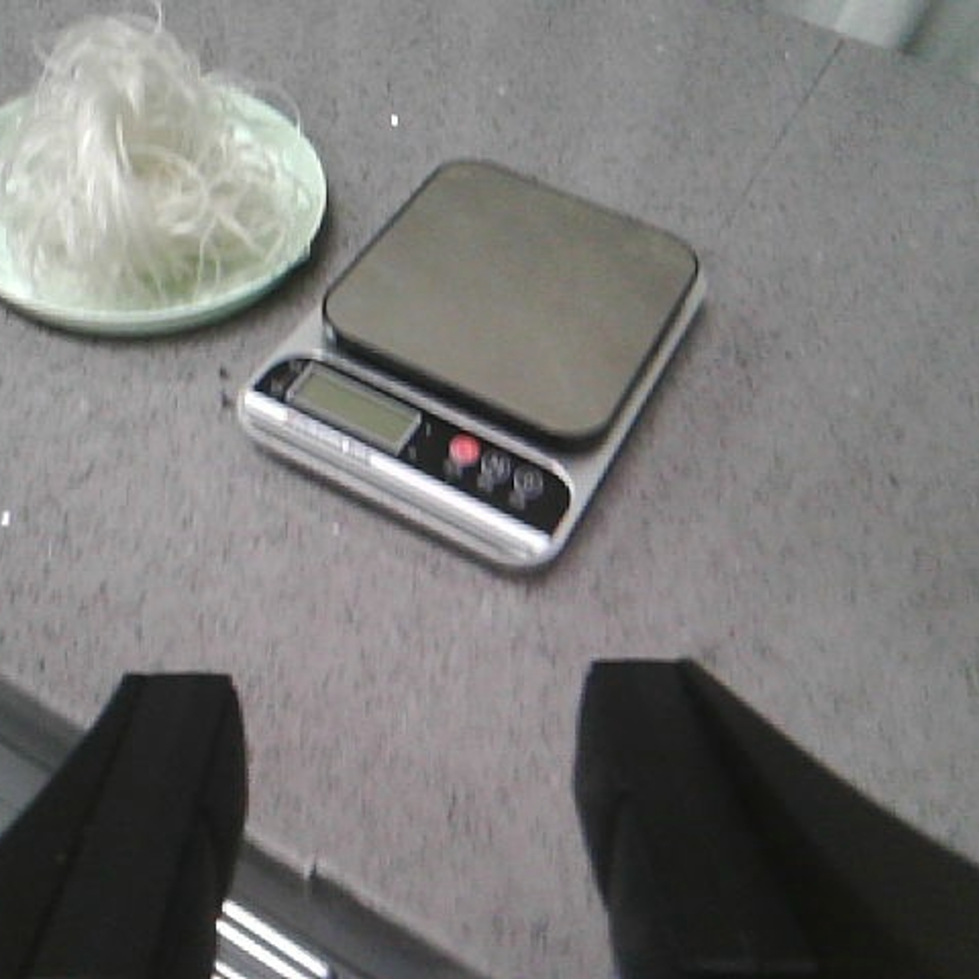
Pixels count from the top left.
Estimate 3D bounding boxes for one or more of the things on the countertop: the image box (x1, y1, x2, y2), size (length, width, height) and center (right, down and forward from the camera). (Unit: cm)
- silver digital kitchen scale: [239, 161, 704, 569], [18.6, 14.3, 3.8], [-0.3, -6.1, 44.6] cm

